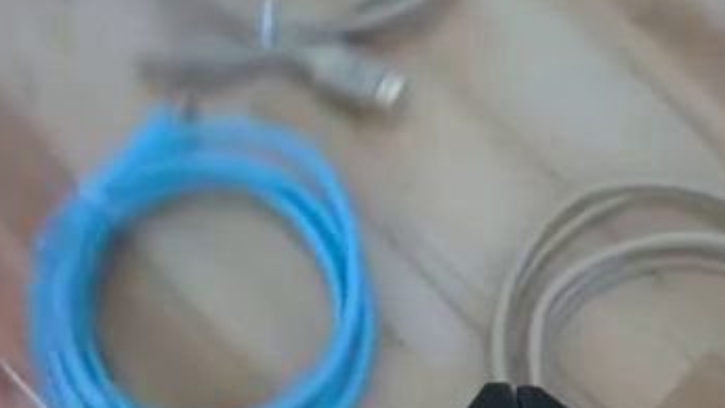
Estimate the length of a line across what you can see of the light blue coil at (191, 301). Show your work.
Real size ~ 12.8 cm
Edge pixels: (30, 343), (360, 259)
Size in the image = sqrt((360 - 30)**2 + (343 - 259)**2) = 341 px
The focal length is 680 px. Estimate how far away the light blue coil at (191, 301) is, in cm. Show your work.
Depth = focal length * real size / size in the image = 680 * 12.8 / 341 = 25.5 cm
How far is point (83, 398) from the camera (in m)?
0.253
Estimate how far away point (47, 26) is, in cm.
29.8
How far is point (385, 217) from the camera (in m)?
0.284
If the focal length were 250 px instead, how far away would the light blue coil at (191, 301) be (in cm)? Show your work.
Depth = focal length * real size / size in the image = 250 * 12.8 / 341 = 9.4 cm
